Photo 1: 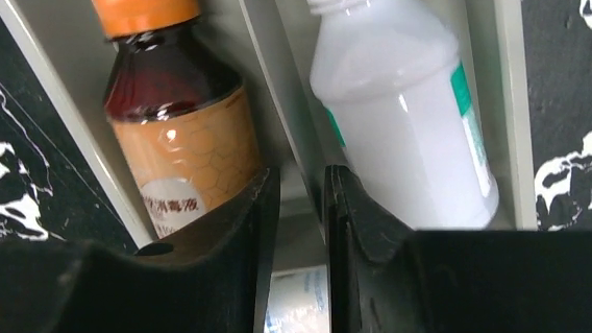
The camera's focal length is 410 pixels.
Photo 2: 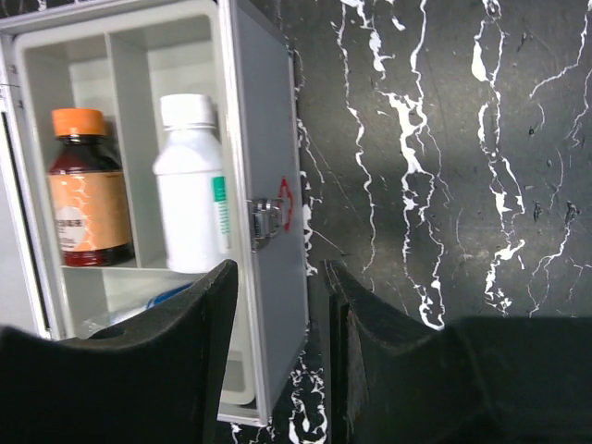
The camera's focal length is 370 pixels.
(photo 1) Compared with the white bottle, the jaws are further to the left in the image.
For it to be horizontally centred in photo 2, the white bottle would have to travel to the right.
